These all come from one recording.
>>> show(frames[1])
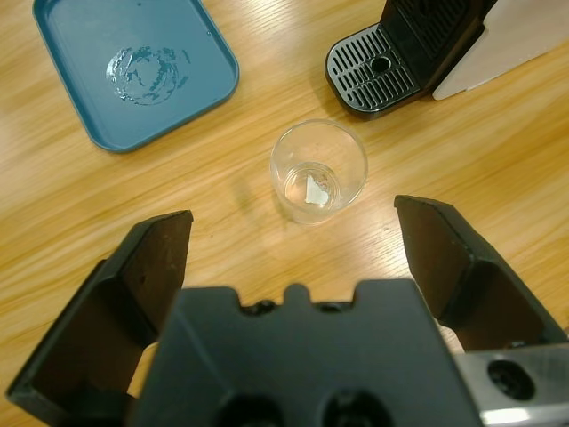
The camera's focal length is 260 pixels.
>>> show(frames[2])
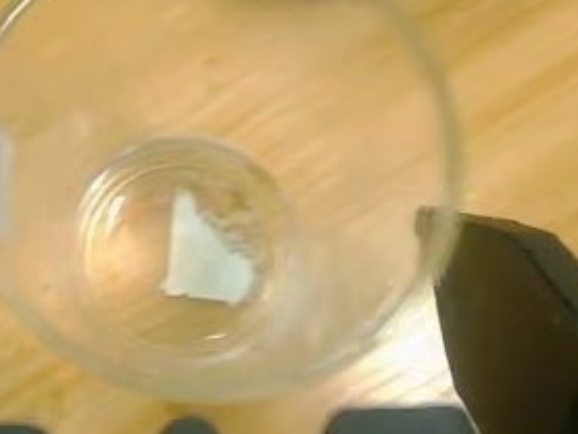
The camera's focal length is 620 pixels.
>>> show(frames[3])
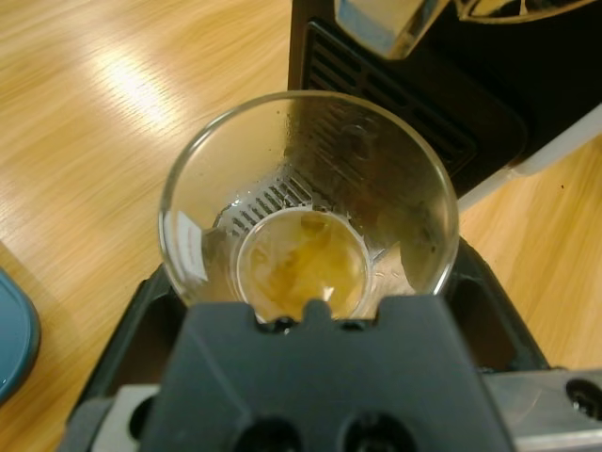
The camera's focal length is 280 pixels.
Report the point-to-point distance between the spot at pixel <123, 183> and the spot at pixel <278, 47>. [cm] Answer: About 17.5 cm
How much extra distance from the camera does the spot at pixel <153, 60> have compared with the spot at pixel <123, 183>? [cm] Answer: About 3.9 cm
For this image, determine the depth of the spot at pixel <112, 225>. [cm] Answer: About 16.6 cm
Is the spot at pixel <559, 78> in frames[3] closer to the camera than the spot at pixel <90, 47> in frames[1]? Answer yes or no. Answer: Yes
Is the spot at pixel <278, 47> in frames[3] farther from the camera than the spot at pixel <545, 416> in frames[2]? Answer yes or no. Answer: Yes
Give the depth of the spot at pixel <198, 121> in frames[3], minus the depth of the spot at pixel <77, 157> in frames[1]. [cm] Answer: -7.0 cm
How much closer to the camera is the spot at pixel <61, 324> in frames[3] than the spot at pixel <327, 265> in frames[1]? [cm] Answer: 12.3 cm
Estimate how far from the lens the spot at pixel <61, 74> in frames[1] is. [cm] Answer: About 27.3 cm
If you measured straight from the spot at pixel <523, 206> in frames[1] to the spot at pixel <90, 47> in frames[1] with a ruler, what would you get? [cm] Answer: About 49.9 cm
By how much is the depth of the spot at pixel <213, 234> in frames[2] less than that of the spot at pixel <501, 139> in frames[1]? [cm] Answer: 11.3 cm
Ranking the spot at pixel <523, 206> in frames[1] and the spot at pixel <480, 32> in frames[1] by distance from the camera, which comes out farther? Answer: The spot at pixel <523, 206> in frames[1]
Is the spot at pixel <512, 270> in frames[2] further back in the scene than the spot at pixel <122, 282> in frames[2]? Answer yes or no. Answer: No
